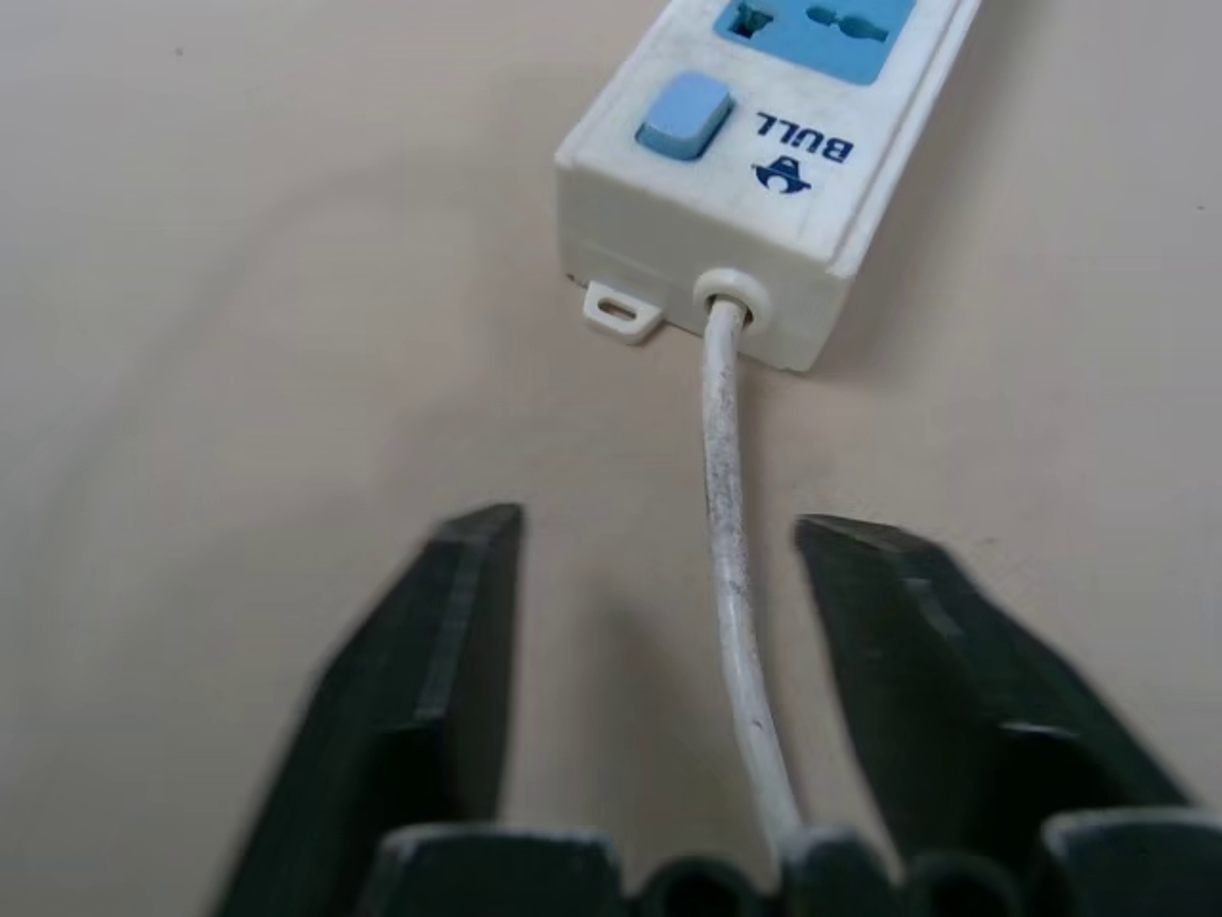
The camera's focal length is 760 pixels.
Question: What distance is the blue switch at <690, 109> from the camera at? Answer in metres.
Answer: 0.149 metres

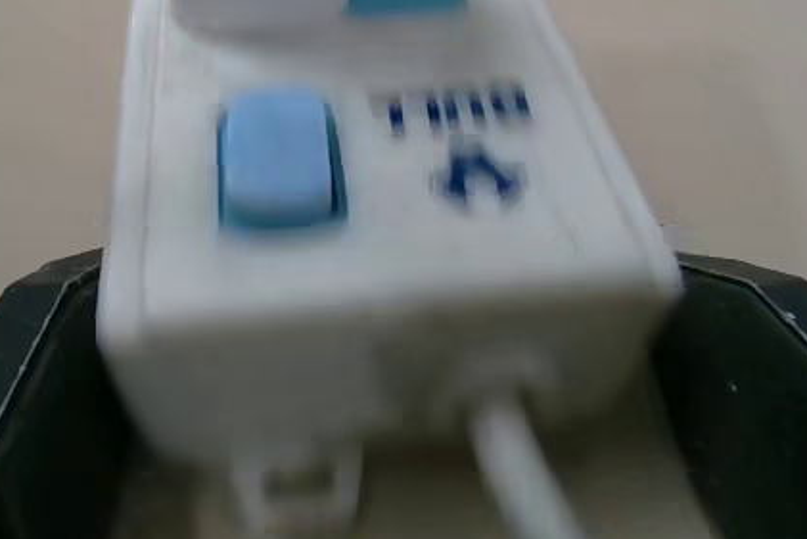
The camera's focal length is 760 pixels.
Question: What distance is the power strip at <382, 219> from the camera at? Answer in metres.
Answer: 0.075 metres

